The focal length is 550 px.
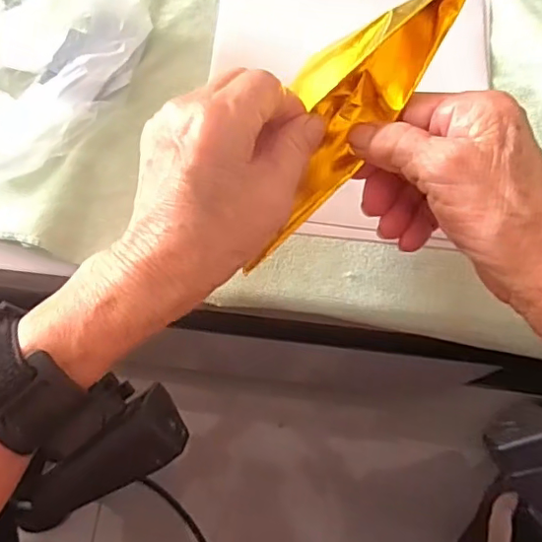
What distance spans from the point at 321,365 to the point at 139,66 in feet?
3.272

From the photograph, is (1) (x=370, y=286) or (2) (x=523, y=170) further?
(1) (x=370, y=286)

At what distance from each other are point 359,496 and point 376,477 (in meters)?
0.054

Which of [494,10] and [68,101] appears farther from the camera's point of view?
[494,10]

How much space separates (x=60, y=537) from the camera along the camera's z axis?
0.691 meters

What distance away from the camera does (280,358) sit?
4.312 feet

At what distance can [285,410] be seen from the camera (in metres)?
1.309

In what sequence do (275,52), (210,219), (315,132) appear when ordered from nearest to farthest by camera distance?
(210,219) < (315,132) < (275,52)

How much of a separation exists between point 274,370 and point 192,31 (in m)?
1.013

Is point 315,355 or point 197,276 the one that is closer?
point 197,276

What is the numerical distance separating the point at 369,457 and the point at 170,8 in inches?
40.90

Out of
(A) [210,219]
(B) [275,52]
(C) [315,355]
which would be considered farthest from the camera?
(C) [315,355]

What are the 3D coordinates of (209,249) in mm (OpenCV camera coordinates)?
(-26, -9, 224)

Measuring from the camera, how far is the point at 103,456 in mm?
246

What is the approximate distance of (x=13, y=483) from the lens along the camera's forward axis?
0.243 metres

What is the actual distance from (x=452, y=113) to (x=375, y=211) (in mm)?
62

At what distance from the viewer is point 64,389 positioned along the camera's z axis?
0.729ft

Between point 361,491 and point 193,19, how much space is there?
1.058 m

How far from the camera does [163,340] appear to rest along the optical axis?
1.322m

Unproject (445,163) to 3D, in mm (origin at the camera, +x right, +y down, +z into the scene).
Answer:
(72, -46, 234)

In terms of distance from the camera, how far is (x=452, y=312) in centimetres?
33.4

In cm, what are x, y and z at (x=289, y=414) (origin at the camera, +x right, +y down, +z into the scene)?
(3.3, 31.2, 130.4)

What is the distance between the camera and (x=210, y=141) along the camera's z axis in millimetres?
209
